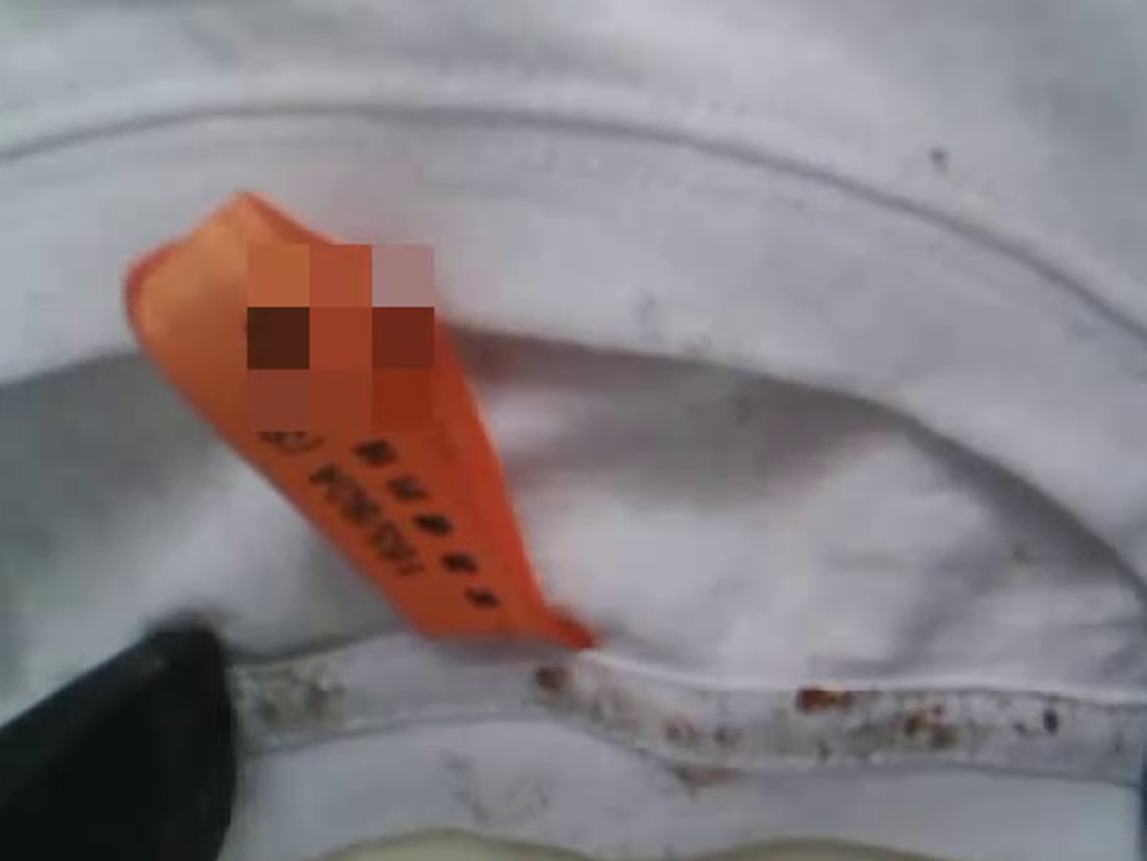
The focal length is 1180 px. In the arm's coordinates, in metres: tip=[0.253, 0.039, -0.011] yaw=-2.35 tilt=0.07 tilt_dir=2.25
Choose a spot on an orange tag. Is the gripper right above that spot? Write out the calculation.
Orange tag: pixel (346, 425)
Spot straight below the gripper: (705, 721)
Offset right in the picture ≈ -0.029 m
Offset up in the picture ≈ 0.037 m
Picture right, in the arm's axes = (cos(yaw), sin(yaw)) = (cos(-2.35), sin(-2.35)) = (-0.703, -0.711)
Picture up, in the arm's axes = (-sin(yaw), cos(yaw)) = (0.711, -0.703)
Move = offset right × picture right + offset up × picture up = -0.029 × (-0.703, -0.711) + 0.037 × (0.711, -0.703) = (0.047, -0.005) m
Goal = tip + move = (0.253, 0.039) + (0.047, -0.005) = (0.300, 0.034) m
Distance to move = √(0.047² + (-0.005)²) = 0.047 m
Lined up (within 0.02 m)? 0.047 ≥ 0.02, so no
